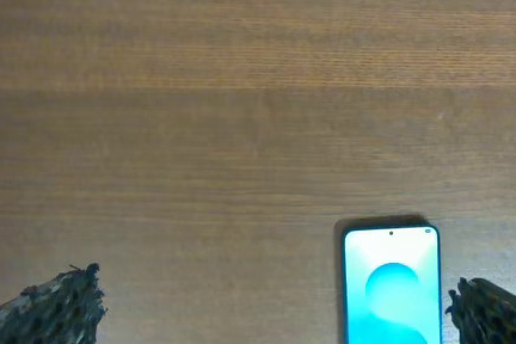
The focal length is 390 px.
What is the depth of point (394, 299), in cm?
29.6
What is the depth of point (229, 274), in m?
0.299
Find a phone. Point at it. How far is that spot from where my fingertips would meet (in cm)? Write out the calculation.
Where the fingertips would meet: at (281, 295), depth ≈ 9.5 cm
Phone: at (392, 253), depth ≈ 29.5 cm
Forward = object depth - fingertip depth = 29.5 - 9.5 = 20.0 cm
Right of the fingertips ≈ 8.3 cm
Down from the fingertips ≈ 3.9 cm
Total distance = sqrt(forward^2 + right^2 + down^2) = sqrt(20.0^2 + 8.3^2 + 3.9^2) = 22.0 cm
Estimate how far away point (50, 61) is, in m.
0.289
